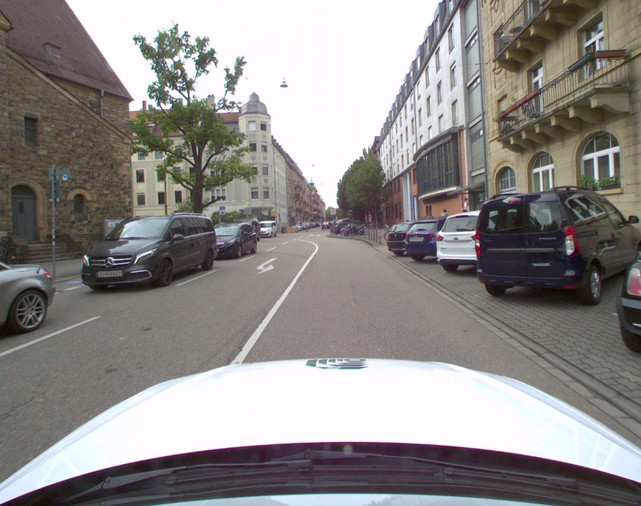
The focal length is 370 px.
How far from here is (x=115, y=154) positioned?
2197cm

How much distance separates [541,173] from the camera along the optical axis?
15.0 m

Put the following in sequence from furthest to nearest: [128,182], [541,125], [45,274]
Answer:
[128,182] → [541,125] → [45,274]

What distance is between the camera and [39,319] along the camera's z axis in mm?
5985

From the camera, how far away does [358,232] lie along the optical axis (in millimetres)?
35433

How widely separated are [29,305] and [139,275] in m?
2.82

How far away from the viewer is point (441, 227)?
30.7ft

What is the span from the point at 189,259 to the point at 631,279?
1045 cm

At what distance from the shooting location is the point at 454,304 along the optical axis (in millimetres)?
6412

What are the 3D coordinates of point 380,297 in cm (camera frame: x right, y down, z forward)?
(117, 84, 713)

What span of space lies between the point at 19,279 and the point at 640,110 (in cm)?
1446

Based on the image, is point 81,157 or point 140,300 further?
point 81,157

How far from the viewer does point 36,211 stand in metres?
18.6

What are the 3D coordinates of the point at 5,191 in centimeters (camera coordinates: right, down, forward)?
(-1394, -272, 1652)

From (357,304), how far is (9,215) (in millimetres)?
17869

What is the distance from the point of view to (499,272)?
573 cm

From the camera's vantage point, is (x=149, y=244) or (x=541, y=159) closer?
(x=149, y=244)

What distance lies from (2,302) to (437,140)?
27.4 metres

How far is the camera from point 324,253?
1788 cm

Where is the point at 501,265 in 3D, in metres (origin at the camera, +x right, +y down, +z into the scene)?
(3.03, 0.19, 6.07)

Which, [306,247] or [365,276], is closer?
[365,276]

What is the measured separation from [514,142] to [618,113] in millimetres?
4762

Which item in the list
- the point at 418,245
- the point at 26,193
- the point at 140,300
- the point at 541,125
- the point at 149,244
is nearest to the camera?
the point at 140,300
